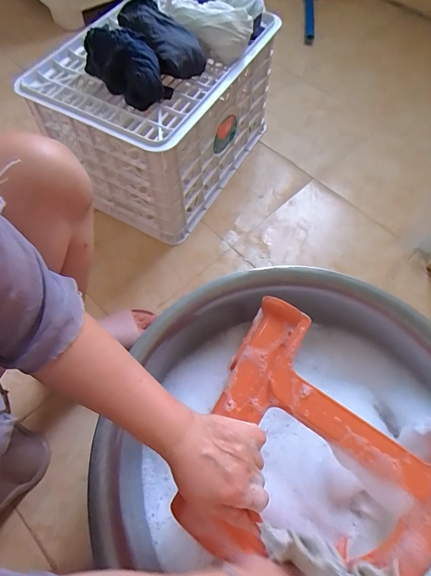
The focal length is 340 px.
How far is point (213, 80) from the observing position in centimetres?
63.0

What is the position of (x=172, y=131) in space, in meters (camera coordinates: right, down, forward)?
(-0.072, -0.260, 0.566)

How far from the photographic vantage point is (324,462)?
0.511 meters

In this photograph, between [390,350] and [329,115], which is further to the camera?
[329,115]

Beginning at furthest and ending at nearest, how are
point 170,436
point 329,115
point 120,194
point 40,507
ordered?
point 329,115 > point 120,194 > point 40,507 > point 170,436

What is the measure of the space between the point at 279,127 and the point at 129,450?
2.918 ft

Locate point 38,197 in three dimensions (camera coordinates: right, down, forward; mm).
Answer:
(-165, -85, 318)

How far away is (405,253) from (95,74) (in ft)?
2.405

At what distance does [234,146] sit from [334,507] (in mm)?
752

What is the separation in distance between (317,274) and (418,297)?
31.8 centimetres

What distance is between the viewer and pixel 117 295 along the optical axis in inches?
27.65

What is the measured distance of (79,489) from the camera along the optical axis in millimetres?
560

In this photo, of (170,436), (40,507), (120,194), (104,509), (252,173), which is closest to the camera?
(170,436)

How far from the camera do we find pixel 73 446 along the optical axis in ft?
1.915

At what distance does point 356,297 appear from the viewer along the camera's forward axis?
1.850 ft

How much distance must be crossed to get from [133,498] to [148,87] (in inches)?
25.51

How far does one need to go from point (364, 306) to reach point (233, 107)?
48.2 cm

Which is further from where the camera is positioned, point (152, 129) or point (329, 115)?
point (329, 115)

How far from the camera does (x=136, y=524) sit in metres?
0.503

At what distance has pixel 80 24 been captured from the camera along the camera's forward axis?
1145mm

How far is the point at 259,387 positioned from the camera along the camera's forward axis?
374 millimetres

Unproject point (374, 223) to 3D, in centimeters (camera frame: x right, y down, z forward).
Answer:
(37.6, -15.4, 80.9)

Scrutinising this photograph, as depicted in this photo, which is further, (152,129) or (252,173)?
(252,173)
